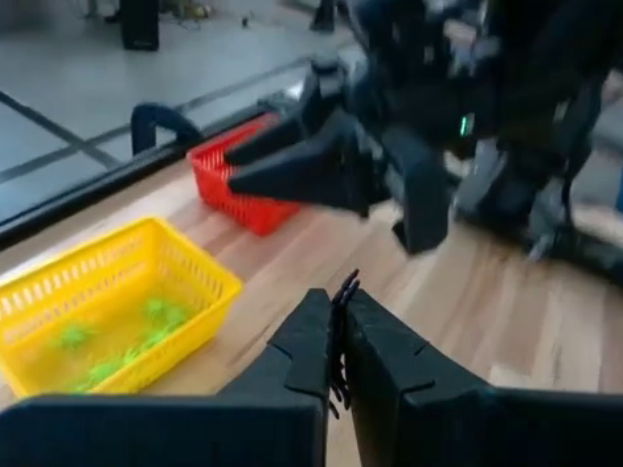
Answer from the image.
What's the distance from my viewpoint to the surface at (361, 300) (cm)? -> I'd estimate 9.6 cm.
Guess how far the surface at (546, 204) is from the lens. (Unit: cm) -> About 51.8 cm from the camera.
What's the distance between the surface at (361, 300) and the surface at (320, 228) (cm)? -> Around 38.8 cm.
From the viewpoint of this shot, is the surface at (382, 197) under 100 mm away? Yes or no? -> No.
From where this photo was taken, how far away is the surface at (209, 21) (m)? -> The surface at (209, 21) sits about 3.824 m away.
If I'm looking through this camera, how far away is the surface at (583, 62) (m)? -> The surface at (583, 62) sits about 0.244 m away.
